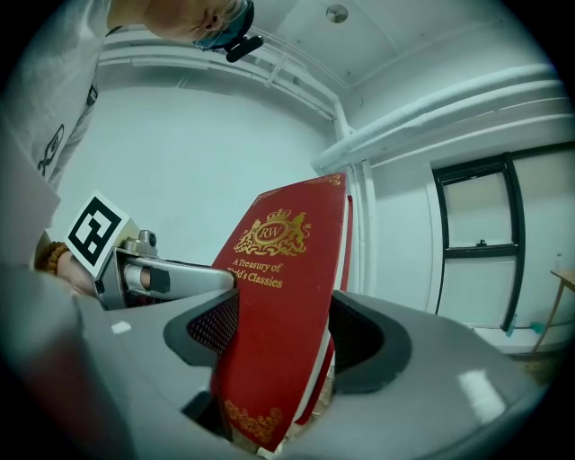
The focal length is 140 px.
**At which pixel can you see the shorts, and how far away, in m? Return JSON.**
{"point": null, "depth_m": null}

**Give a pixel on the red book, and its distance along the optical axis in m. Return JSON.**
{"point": [275, 322], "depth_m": 0.078}

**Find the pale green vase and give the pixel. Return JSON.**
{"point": null}

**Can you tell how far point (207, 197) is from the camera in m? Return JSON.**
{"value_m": 0.937}

